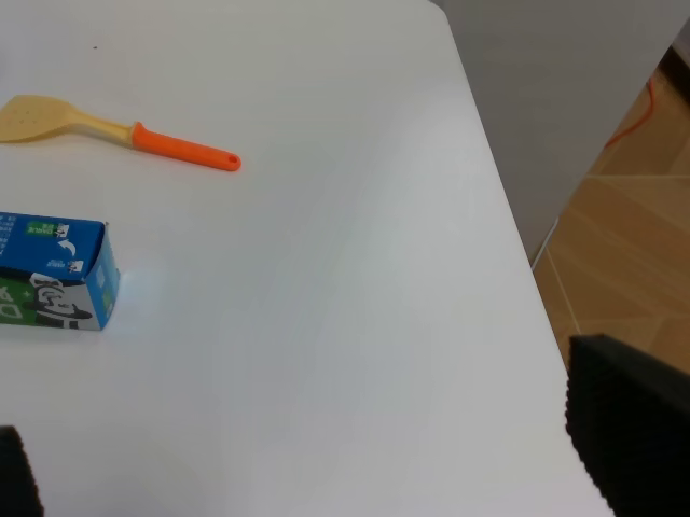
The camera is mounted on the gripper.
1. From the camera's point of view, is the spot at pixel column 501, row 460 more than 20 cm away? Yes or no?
Yes.
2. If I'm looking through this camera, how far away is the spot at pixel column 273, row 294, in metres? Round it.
Roughly 0.44 m from the viewpoint.
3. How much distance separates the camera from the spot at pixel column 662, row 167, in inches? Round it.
Its depth is about 69 in.
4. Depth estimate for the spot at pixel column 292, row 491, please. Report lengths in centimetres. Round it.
About 36 cm.
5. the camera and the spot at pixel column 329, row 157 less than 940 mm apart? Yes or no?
Yes.
